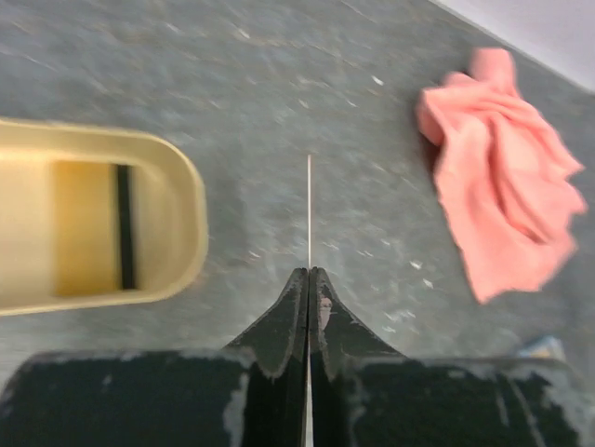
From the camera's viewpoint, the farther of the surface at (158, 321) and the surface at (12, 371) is the surface at (158, 321).
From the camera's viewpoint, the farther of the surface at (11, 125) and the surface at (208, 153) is the surface at (208, 153).
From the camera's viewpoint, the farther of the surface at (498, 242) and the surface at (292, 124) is the surface at (498, 242).
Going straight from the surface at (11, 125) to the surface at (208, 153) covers 13 centimeters.
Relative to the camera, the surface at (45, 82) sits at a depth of 27 centimeters.
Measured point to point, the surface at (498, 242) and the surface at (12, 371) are 46 centimeters apart.
